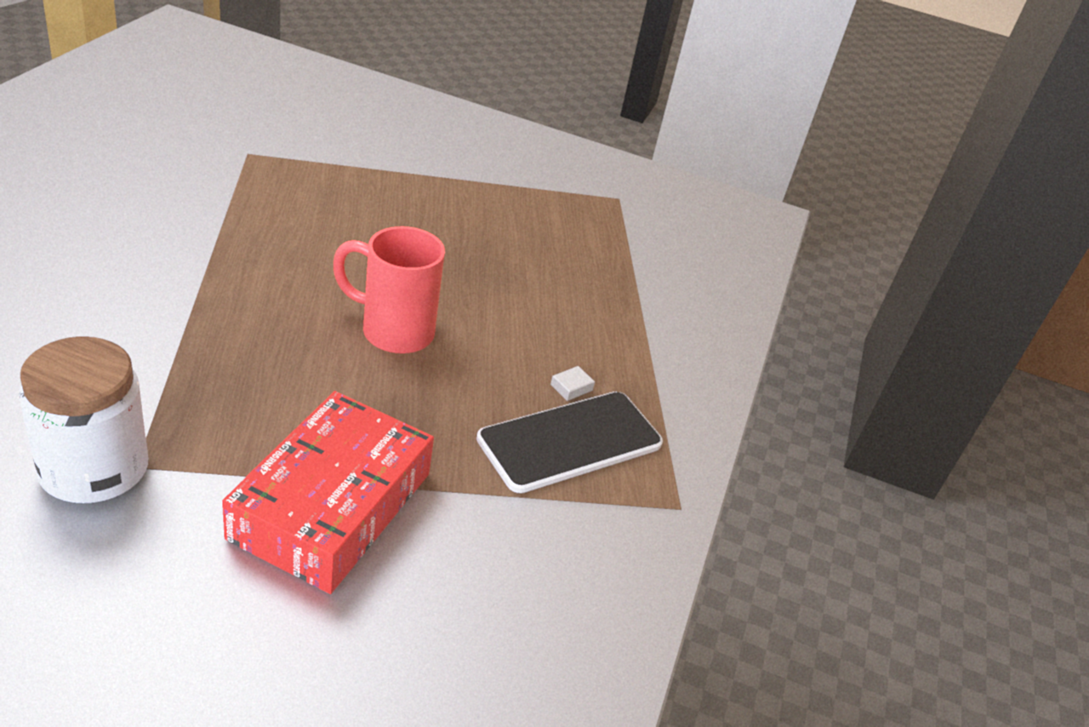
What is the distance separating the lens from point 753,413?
2350 mm

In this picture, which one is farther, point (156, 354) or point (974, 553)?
point (974, 553)

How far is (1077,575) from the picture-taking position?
2124 millimetres

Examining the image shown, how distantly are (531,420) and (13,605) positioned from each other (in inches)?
16.31

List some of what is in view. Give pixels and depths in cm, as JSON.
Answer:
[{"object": "phone", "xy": [567, 441], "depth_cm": 86.2}, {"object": "box", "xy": [327, 490], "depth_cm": 72.9}]

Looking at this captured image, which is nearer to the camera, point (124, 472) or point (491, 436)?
point (124, 472)

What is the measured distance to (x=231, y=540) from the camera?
28.80 inches

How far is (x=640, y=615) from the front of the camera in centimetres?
74.8

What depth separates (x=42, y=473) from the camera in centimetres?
72.3

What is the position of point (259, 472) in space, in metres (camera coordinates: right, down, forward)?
(-0.207, 0.079, 0.731)

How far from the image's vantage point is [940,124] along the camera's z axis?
383.1 cm

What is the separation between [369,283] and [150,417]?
216 mm

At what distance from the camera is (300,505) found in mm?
715

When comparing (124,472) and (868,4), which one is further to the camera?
(868,4)

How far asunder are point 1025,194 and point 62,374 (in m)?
1.634

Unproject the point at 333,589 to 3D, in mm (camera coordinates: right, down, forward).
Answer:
(-150, 160, 714)

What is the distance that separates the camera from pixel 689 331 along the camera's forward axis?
1.028 m

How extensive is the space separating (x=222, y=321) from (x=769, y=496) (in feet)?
4.885
